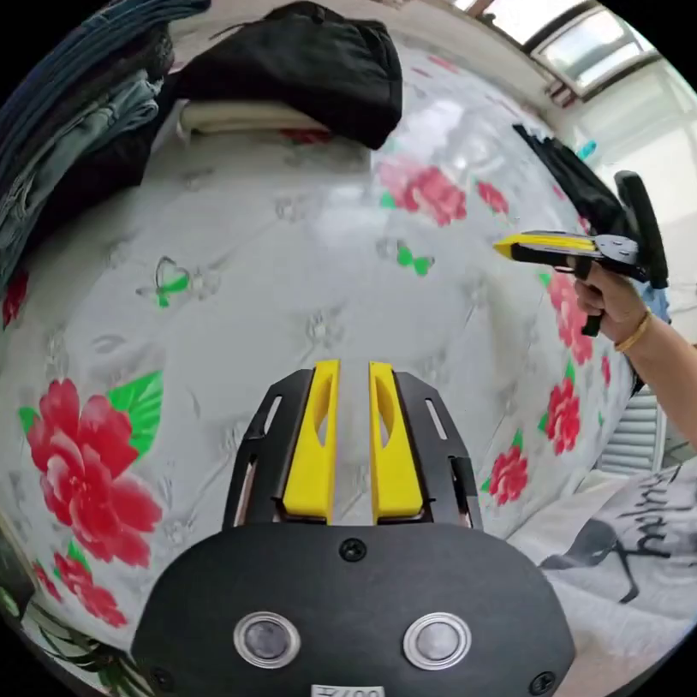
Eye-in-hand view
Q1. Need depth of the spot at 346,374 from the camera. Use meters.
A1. 0.217 m

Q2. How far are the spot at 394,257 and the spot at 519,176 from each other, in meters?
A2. 0.508 m

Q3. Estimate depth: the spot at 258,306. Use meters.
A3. 0.205 m

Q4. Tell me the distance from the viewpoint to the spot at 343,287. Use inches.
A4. 9.1 in

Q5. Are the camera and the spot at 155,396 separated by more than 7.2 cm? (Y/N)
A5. Y

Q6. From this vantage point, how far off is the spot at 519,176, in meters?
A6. 0.409 m

